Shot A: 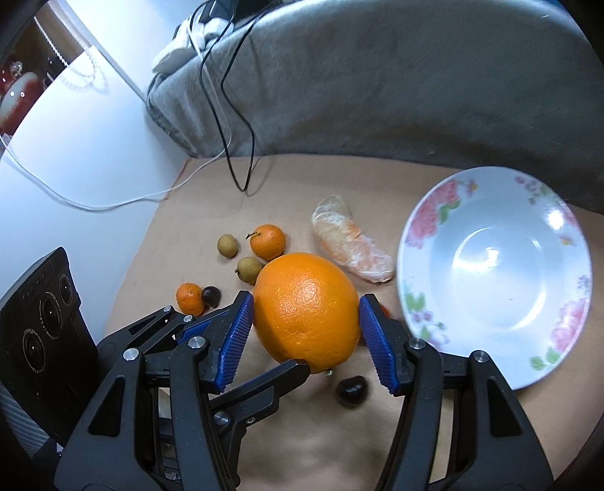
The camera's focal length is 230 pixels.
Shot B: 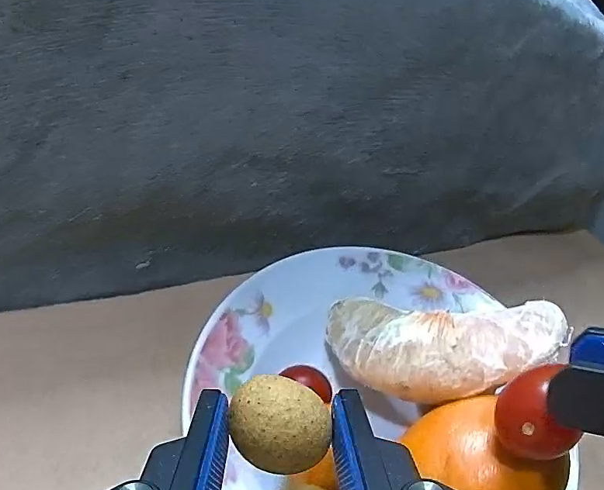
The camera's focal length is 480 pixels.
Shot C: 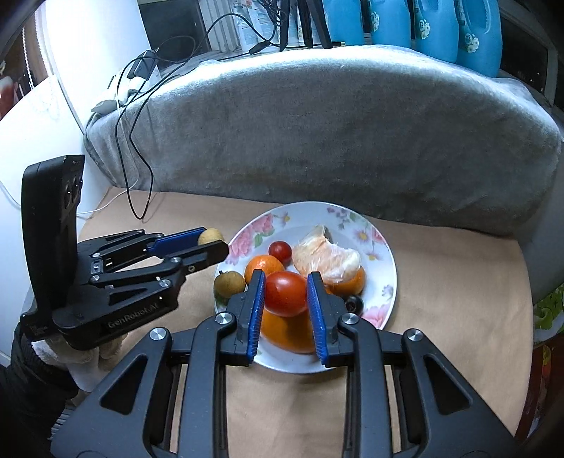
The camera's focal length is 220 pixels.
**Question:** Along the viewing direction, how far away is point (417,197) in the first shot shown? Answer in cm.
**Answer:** Looks like 20.6 cm.

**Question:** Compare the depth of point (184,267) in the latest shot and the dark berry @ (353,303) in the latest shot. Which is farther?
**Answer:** The dark berry @ (353,303) in the latest shot, by depth.

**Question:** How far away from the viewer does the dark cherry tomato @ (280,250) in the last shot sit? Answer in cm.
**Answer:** It's about 22.5 cm away.

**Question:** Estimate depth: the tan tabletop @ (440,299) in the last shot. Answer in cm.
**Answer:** Depth: 17.0 cm.

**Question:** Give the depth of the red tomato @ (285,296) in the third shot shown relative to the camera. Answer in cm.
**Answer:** 12.1 cm.

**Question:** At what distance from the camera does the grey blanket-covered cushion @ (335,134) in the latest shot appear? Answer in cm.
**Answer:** It's 19.0 cm away.

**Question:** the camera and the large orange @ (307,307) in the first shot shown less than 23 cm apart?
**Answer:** Yep.

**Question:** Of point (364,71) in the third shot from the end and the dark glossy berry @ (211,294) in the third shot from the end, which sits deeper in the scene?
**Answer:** The dark glossy berry @ (211,294) in the third shot from the end is more distant.

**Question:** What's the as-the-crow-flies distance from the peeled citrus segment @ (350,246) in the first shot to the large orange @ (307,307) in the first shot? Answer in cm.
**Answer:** About 9.5 cm apart.

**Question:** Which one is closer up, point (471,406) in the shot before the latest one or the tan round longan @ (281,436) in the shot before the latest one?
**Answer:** That would be the tan round longan @ (281,436) in the shot before the latest one.

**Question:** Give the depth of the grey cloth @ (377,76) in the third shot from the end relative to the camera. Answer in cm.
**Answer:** 15.4 cm.

